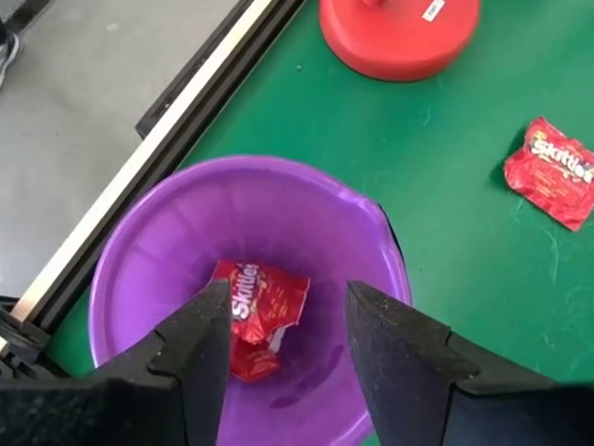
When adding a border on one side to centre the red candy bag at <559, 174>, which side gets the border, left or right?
right

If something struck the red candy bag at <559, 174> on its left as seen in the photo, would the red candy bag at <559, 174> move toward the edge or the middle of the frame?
the edge

